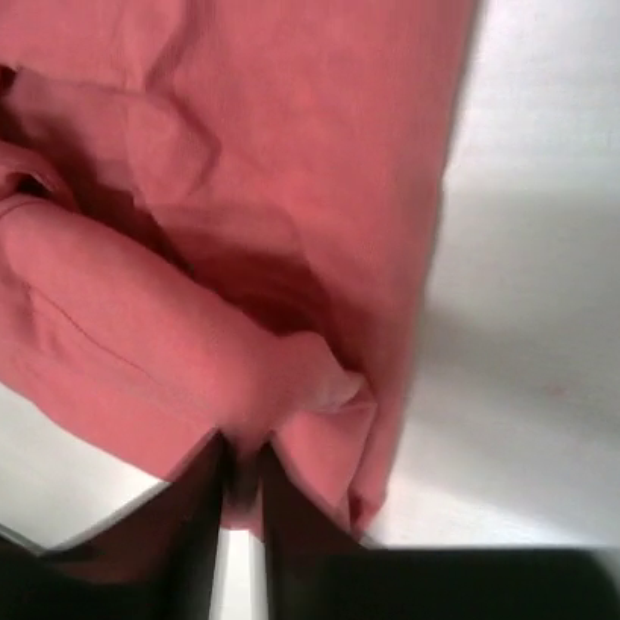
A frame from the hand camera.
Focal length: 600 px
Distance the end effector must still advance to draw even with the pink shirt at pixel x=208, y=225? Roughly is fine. 3 in
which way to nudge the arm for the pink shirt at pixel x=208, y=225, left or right left
